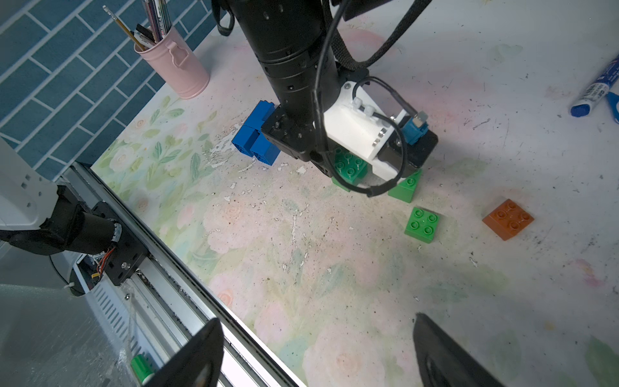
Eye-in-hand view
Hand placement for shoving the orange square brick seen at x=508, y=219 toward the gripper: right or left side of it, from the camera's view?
right
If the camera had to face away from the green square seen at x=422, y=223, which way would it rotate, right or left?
left
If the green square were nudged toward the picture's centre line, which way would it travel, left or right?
left
